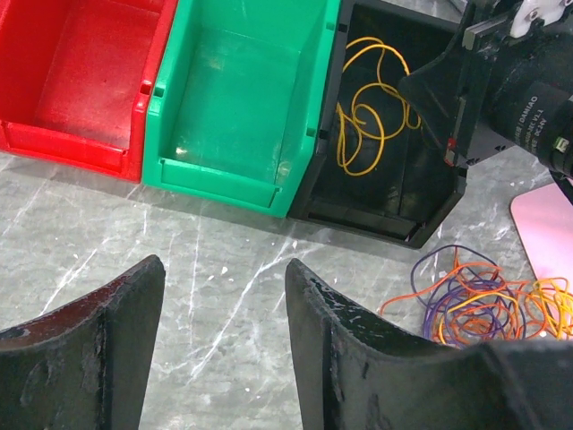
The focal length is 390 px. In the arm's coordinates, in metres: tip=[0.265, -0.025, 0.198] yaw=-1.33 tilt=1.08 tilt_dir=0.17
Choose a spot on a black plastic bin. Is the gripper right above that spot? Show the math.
Black plastic bin: at (406, 214)
Spot straight below the gripper: (203, 278)
Gap right in the picture ~ 0.178 m
Gap up in the picture ~ 0.059 m
Picture right, in the arm's axes = (cos(yaw), sin(yaw)) = (cos(-1.33), sin(-1.33)) = (0.238, -0.971)
Picture up, in the arm's axes = (-sin(yaw), cos(yaw)) = (0.971, 0.238)
Move = gap right * picture right + gap up * picture up = 0.178 * (0.238, -0.971) + 0.059 * (0.971, 0.238) = (0.100, -0.159) m
Goal = tip + move = (0.265, -0.025) + (0.100, -0.159) = (0.365, -0.184) m
Length of the move = sqrt(0.100**2 + (-0.159)**2) = 0.188 m
Lined up (within 0.02 m)? 0.188 >= 0.02, so no
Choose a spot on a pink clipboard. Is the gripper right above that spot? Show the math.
Pink clipboard: at (571, 253)
Spot straight below the gripper: (203, 278)
Gap right in the picture ~ 0.361 m
Gap up in the picture ~ 0.031 m
Picture right, in the arm's axes = (cos(yaw), sin(yaw)) = (cos(-1.33), sin(-1.33)) = (0.238, -0.971)
Picture up, in the arm's axes = (-sin(yaw), cos(yaw)) = (0.971, 0.238)
Move = gap right * picture right + gap up * picture up = 0.361 * (0.238, -0.971) + 0.031 * (0.971, 0.238) = (0.116, -0.343) m
Goal = tip + move = (0.265, -0.025) + (0.116, -0.343) = (0.381, -0.368) m
Length of the move = sqrt(0.116**2 + (-0.343)**2) = 0.362 m
Lined up (within 0.02 m)? 0.362 >= 0.02, so no
